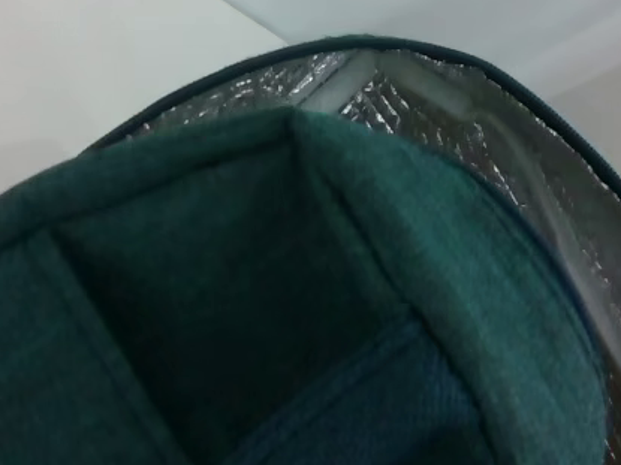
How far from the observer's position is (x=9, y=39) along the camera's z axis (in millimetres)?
388

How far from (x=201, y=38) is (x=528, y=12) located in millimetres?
565

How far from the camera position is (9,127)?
14.09 inches

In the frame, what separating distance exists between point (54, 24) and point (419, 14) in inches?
22.15

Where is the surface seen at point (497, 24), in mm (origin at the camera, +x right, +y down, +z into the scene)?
(219, -244, 1072)

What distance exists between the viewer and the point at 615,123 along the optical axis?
162.1 cm

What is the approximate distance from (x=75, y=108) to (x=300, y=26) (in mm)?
444

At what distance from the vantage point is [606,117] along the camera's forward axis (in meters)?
1.623

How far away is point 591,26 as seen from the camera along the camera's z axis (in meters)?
1.258

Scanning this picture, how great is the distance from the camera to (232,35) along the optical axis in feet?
2.329

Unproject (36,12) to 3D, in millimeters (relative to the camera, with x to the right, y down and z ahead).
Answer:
(-129, -104, 423)

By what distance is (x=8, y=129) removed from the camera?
35.6cm

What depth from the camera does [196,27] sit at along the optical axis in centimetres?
63.7

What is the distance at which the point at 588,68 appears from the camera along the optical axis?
59.43 inches

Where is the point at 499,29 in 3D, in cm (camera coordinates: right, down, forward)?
(22.5, -24.4, 109.4)
